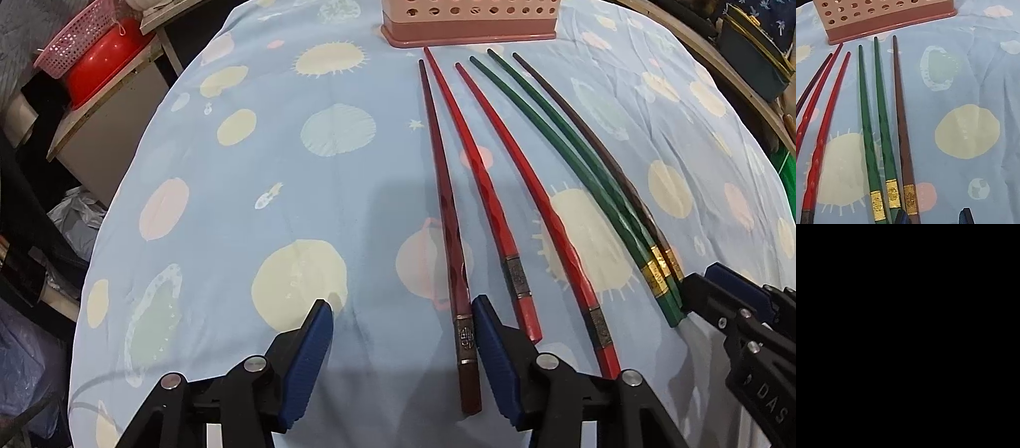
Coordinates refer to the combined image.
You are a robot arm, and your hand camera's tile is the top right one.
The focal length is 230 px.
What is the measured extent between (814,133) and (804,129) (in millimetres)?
14

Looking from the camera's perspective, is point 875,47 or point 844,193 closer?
point 844,193

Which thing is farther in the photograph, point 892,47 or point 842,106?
point 892,47

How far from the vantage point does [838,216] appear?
13.5 cm

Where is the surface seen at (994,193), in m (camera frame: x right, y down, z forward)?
(0.051, 0.047, 0.125)

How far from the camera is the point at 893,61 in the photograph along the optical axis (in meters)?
0.24

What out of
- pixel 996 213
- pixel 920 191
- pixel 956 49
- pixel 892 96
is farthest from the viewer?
pixel 956 49

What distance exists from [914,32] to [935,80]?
10.4 centimetres

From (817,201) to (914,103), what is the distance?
107 mm

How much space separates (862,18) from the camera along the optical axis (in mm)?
294

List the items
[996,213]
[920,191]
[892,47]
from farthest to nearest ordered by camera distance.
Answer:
1. [892,47]
2. [920,191]
3. [996,213]

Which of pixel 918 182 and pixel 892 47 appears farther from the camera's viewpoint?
pixel 892 47

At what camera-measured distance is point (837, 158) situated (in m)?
0.17

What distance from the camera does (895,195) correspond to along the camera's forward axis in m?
0.14

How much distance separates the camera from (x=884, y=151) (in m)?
0.16

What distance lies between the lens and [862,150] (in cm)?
16.9

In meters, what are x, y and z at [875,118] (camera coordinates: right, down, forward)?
(-0.026, 0.005, 0.190)

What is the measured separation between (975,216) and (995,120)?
74 millimetres

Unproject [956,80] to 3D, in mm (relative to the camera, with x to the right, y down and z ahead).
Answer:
(42, -28, 202)

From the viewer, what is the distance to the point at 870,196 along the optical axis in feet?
0.45

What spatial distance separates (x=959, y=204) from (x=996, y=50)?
16.5 cm

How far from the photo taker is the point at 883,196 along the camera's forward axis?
13.8cm

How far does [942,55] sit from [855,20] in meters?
0.14
